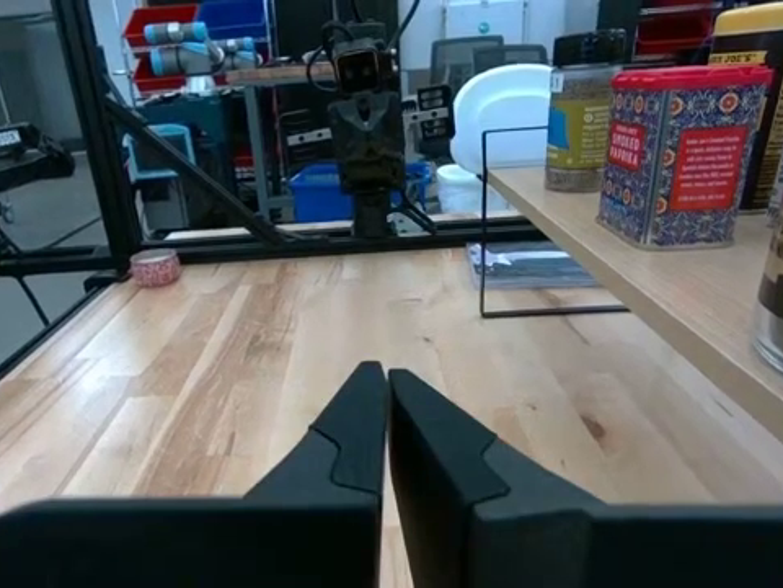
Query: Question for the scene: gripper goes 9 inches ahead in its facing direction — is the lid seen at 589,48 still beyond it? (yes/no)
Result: Yes
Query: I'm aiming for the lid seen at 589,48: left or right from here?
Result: It's right for the lid seen at 589,48.
